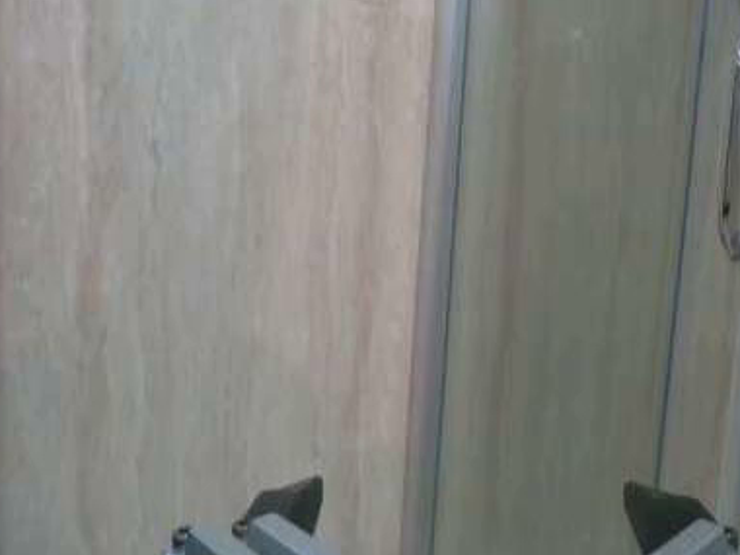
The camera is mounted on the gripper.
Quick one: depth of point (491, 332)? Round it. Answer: 78 centimetres
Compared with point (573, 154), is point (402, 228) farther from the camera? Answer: yes
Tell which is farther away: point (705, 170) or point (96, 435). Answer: point (96, 435)
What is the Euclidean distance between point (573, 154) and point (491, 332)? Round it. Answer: 20 centimetres
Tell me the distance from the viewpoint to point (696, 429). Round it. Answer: 56 centimetres
